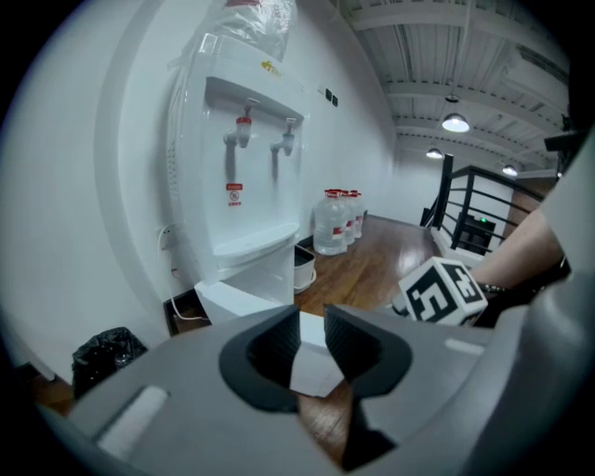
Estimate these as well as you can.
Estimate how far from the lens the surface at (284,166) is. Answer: 32.3 cm
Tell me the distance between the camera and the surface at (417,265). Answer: 93.9 cm
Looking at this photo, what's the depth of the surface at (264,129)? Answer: 24.8 cm
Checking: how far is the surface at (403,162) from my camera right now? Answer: 348.3 cm
